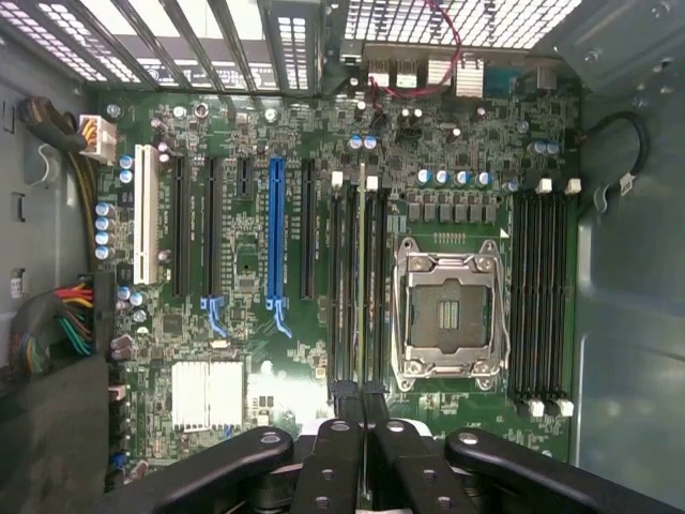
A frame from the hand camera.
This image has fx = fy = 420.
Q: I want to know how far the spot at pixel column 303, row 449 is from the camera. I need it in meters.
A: Maybe 0.103 m.
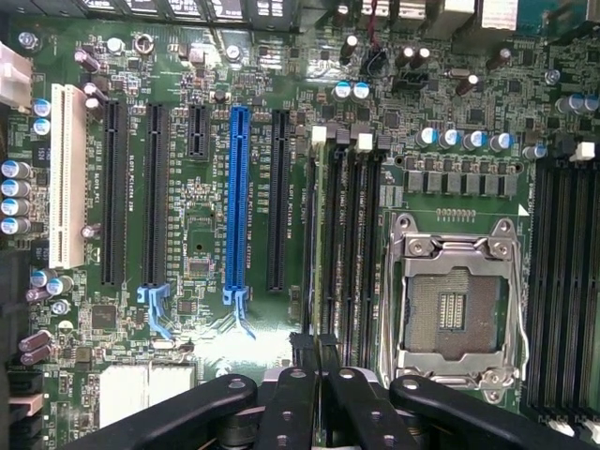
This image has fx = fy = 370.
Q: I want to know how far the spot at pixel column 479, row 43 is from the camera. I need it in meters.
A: Maybe 0.184 m.
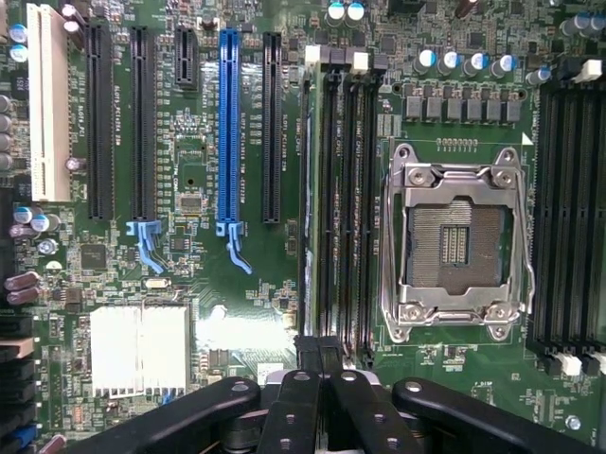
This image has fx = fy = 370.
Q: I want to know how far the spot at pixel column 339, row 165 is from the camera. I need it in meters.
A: Maybe 0.188 m.
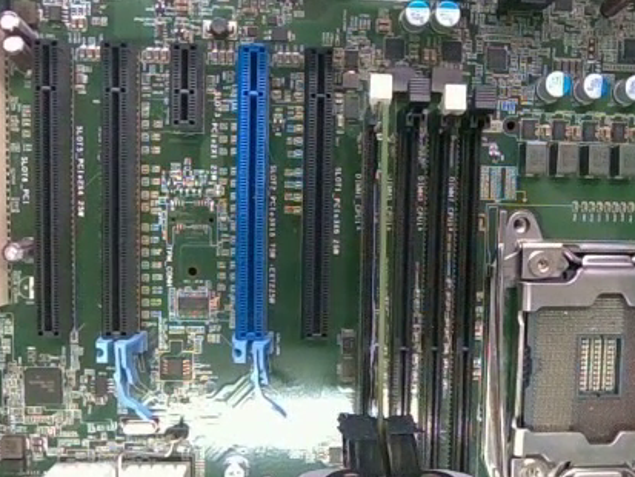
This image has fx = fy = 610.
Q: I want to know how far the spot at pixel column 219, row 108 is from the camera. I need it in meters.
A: Maybe 0.196 m.
